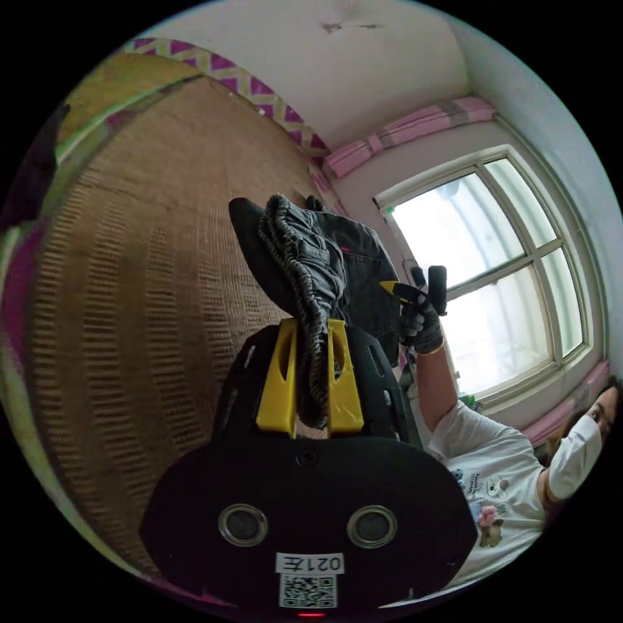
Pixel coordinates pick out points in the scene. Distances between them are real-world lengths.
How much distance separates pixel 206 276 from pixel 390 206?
1797 mm

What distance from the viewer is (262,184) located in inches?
16.84

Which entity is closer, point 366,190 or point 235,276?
point 235,276

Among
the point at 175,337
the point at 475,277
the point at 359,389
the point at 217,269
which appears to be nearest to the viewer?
the point at 359,389

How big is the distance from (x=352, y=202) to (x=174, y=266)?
1801mm

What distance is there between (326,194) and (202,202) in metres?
1.20

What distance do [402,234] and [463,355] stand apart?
4.016 feet

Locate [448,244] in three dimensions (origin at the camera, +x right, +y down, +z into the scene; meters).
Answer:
(1.194, -0.651, 1.329)

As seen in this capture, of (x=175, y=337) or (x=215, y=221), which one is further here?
(x=215, y=221)

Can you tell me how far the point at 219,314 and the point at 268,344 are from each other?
16.6 cm

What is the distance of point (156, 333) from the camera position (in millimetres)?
149

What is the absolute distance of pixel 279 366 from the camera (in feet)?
0.28

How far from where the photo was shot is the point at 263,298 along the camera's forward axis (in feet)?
0.99

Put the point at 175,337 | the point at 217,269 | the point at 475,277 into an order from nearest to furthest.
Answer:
the point at 175,337
the point at 217,269
the point at 475,277

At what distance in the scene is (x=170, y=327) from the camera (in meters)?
0.16

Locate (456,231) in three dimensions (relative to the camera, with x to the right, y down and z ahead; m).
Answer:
(1.286, -0.783, 1.274)

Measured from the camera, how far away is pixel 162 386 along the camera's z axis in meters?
0.14

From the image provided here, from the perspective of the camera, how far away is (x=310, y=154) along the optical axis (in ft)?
4.86

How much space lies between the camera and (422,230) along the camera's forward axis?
4.690 ft

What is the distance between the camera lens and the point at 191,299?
195 millimetres

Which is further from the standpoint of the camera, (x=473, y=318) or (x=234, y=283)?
(x=473, y=318)

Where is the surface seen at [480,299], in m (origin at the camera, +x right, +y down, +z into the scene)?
(1.444, -0.154, 1.216)

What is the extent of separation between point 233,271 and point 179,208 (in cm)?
13.4
